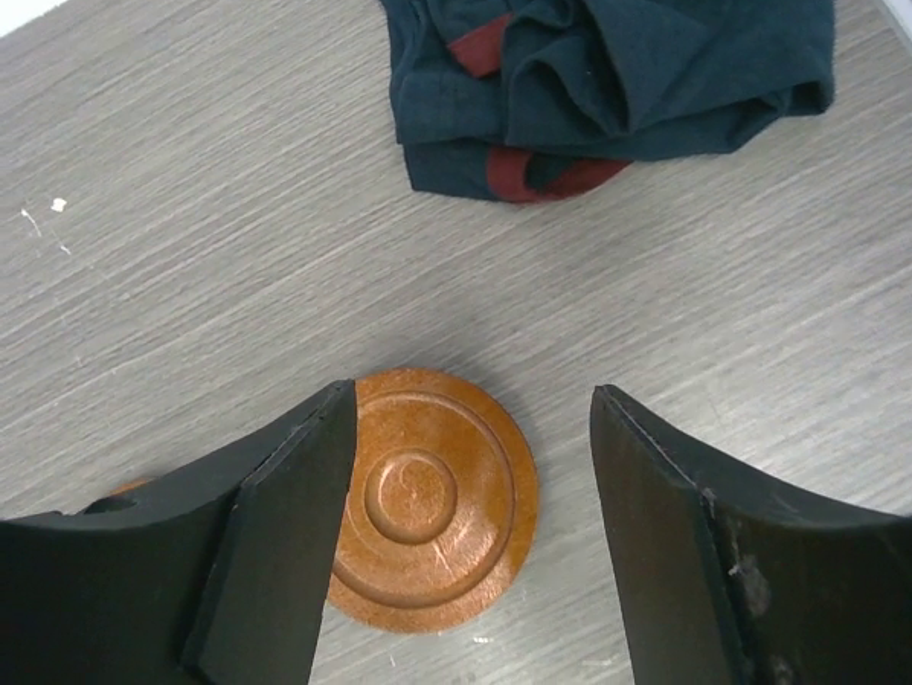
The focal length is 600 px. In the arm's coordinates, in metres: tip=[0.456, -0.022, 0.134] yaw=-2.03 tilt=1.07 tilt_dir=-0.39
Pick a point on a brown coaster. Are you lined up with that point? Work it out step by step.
Brown coaster: at (443, 505)
Where the gripper would land if it went straight down: (509, 415)
Gap right in the picture ≈ -0.030 m
Gap up in the picture ≈ -0.037 m
Picture right, in the arm's axes = (cos(yaw), sin(yaw)) = (cos(-2.03), sin(-2.03)) = (-0.443, -0.896)
Picture up, in the arm's axes = (-sin(yaw), cos(yaw)) = (0.896, -0.443)
Move = gap right × picture right + gap up × picture up = -0.030 × (-0.443, -0.896) + (-0.037) × (0.896, -0.443) = (-0.020, 0.043) m
Target = tip + move = (0.456, -0.022) + (-0.020, 0.043) = (0.436, 0.021) m
Distance to move = √((-0.020)² + 0.043²) = 0.047 m
Lined up (within 0.02 m)? 0.047 ≥ 0.02, so no
